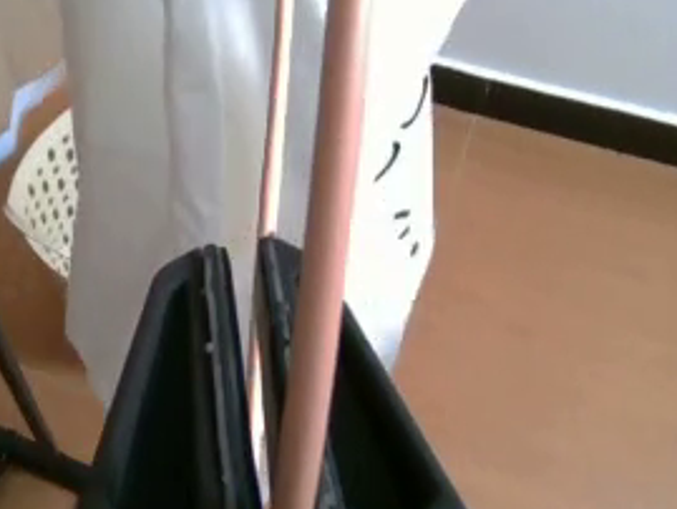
Am I right that the point at x=637, y=134 is closer to the camera than the point at x=630, y=495, or not? Return a boolean.
=> False
Looking at this photo, what's the depth of the point at x=504, y=308 (m)?
=> The camera is 1.37 metres from the point at x=504, y=308.
How far into the scene is the point at x=597, y=91, counting from the camera (m)?
=> It's about 1.49 metres away.
How far from the camera would you say the point at x=494, y=59 is (m)?
=> It's roughly 1.50 metres from the lens.
